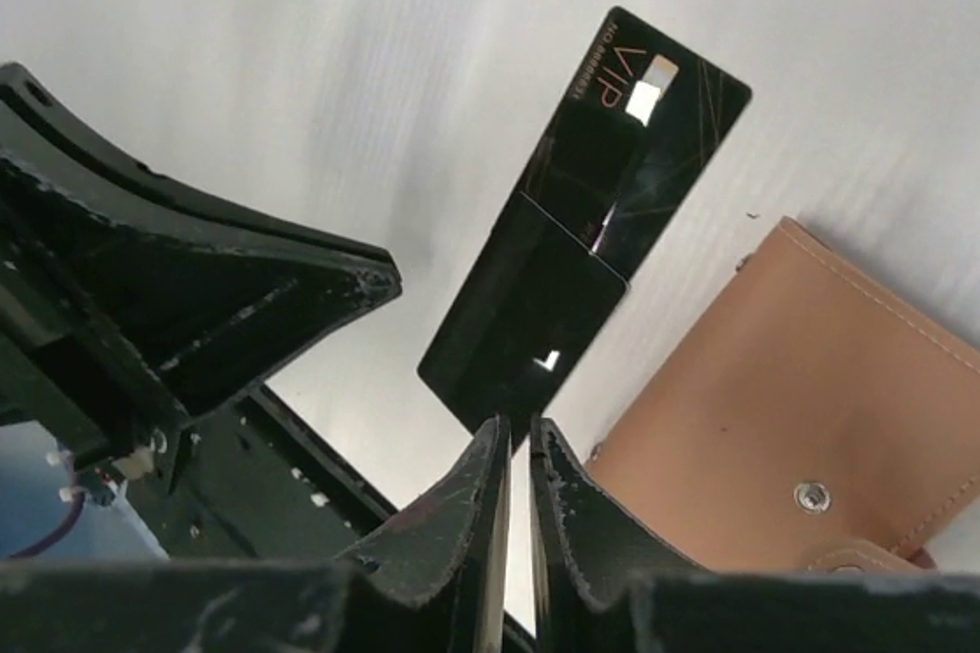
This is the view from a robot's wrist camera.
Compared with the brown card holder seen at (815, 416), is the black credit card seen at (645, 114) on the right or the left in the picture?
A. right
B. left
B. left
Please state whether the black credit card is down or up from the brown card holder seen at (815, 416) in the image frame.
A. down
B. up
B. up
